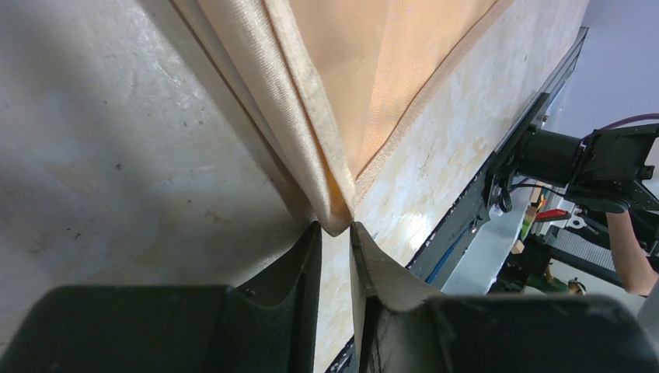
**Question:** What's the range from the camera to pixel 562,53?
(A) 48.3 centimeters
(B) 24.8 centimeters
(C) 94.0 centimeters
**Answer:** A

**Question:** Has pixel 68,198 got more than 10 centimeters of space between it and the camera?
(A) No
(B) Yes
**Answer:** A

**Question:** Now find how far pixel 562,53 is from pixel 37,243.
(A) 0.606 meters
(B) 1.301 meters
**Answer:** A

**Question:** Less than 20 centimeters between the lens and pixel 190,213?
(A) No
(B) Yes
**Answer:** B

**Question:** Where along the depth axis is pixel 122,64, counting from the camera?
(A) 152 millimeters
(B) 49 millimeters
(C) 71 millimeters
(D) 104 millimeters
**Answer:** C

